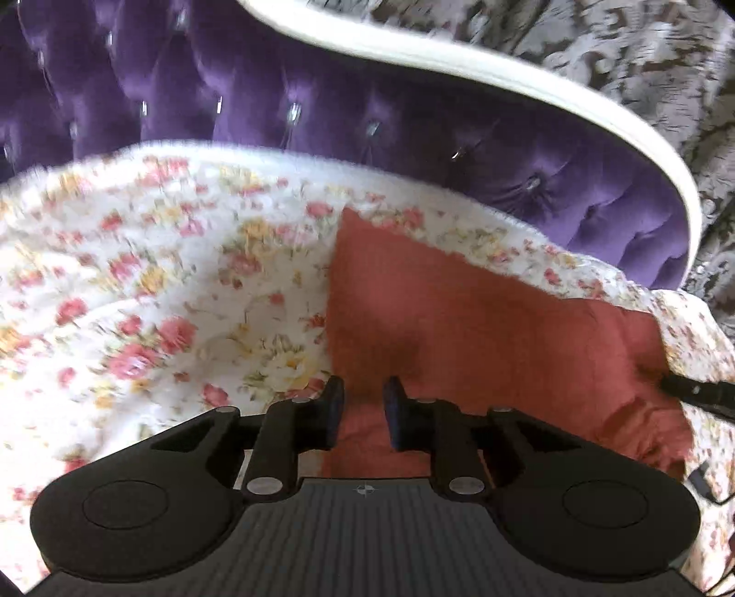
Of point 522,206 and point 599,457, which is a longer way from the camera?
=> Point 522,206.
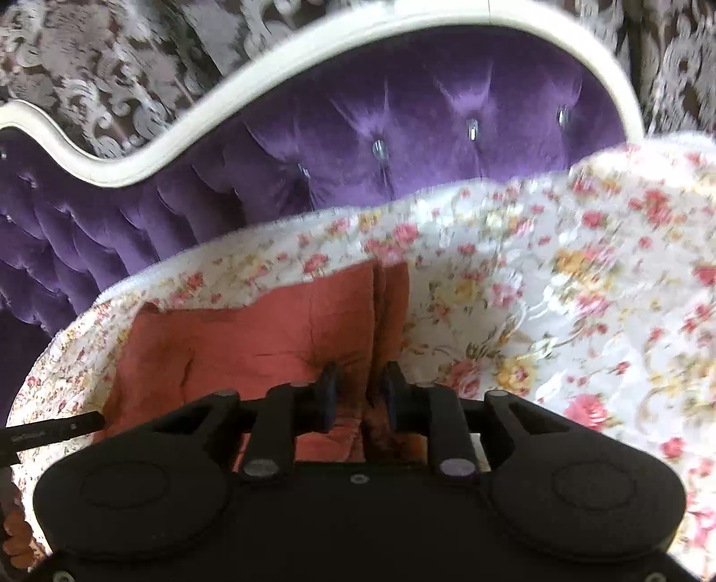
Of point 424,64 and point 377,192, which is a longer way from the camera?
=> Point 377,192.
